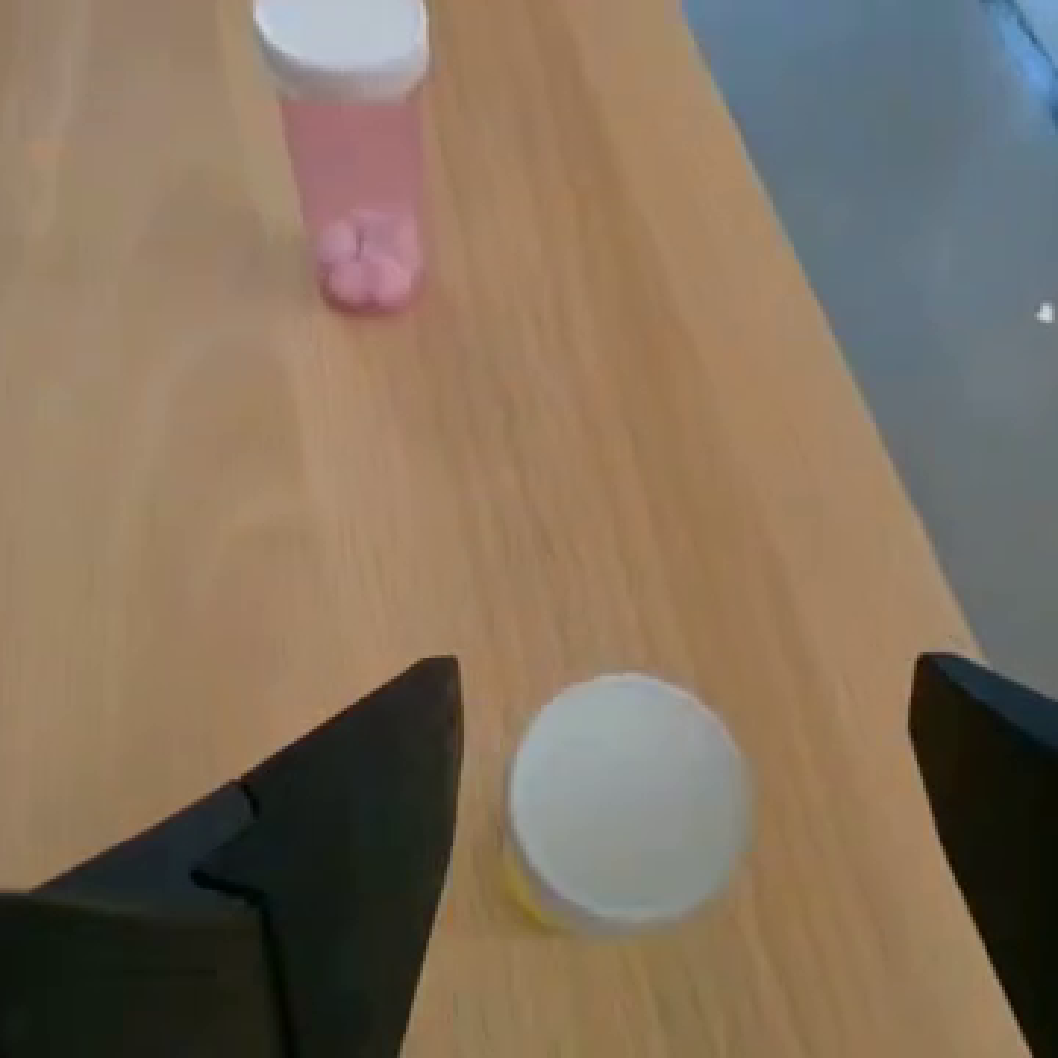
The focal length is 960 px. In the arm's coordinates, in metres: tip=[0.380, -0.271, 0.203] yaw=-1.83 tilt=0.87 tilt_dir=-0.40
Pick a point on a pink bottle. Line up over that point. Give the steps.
Pink bottle: at (342, 45)
Where the gripper would land: (620, 803)
Offset right in the image ≈ -0.054 m
Offset up in the image ≈ 0.097 m
Image right, in the arm's axes = (cos(yaw), sin(yaw)) = (cos(-1.83), sin(-1.83)) = (-0.256, -0.967)
Image up, in the arm's axes = (-sin(yaw), cos(yaw)) = (0.967, -0.256)
Move = offset right * image right + offset up * image up = -0.054 * (-0.256, -0.967) + 0.097 * (0.967, -0.256) = (0.108, 0.027) m
Target = tip + move = (0.380, -0.271) + (0.108, 0.027) = (0.488, -0.244) m
Distance to move = sqrt(0.108^2 + 0.027^2) = 0.111 m
Lined up already (within 0.02 m)? 0.111 >= 0.02, so no
